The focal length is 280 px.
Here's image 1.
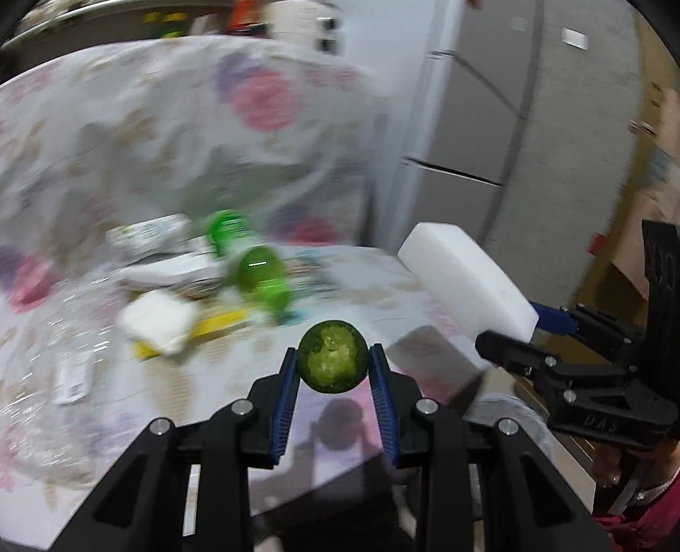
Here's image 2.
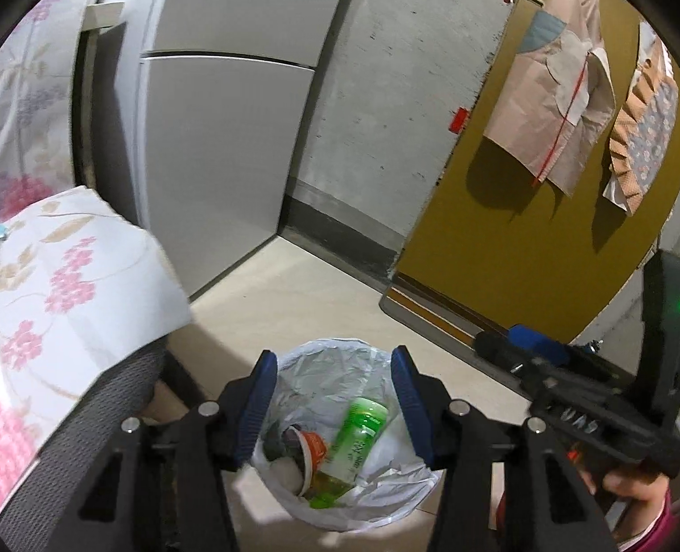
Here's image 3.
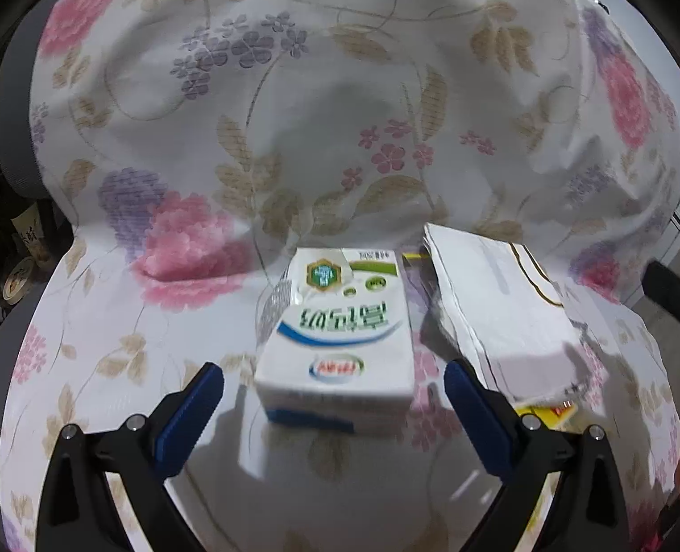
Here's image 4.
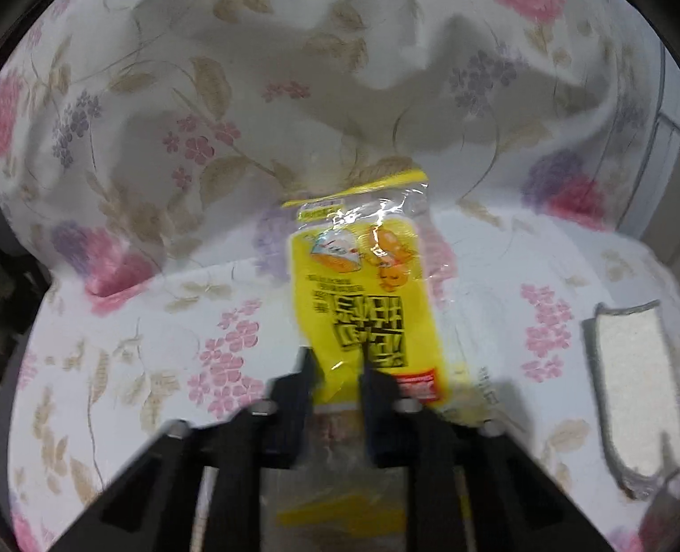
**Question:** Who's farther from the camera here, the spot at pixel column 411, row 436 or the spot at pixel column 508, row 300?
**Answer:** the spot at pixel column 508, row 300

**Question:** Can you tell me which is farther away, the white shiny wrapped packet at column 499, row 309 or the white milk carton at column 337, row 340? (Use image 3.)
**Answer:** the white shiny wrapped packet

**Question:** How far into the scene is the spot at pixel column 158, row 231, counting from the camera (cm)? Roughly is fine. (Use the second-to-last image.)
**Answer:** 18 cm

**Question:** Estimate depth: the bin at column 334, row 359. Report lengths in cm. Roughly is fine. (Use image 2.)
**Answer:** 38 cm

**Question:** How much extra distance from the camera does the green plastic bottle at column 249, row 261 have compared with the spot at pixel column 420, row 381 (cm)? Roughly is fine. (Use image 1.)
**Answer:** 4 cm

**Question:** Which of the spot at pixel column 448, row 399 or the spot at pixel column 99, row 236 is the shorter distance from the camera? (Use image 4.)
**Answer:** the spot at pixel column 448, row 399

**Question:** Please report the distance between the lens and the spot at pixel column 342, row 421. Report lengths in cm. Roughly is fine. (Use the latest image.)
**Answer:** 11 cm

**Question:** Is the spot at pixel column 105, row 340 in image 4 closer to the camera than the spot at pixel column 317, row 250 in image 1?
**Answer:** yes

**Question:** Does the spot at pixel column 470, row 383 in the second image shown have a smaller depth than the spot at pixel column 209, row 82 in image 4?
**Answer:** no

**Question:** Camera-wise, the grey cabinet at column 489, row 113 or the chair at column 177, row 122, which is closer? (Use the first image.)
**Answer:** the chair

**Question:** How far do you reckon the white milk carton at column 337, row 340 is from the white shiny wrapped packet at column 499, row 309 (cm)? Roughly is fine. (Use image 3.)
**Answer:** 11 cm

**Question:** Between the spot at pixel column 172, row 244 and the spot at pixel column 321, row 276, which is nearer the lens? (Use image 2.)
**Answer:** the spot at pixel column 172, row 244

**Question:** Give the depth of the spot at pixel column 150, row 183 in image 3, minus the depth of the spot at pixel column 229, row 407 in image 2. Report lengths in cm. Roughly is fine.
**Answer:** 8 cm

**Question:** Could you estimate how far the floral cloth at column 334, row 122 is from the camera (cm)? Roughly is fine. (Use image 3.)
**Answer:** 13 cm

